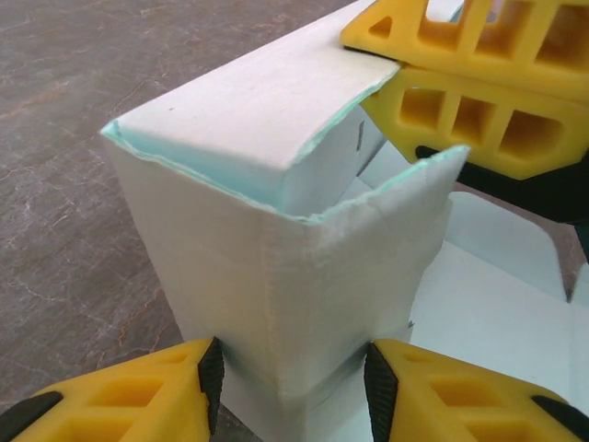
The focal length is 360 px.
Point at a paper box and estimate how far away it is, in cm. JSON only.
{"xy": [268, 250], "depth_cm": 5.6}
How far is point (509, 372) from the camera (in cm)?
17.0
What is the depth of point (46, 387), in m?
0.14
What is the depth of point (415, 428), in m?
0.06
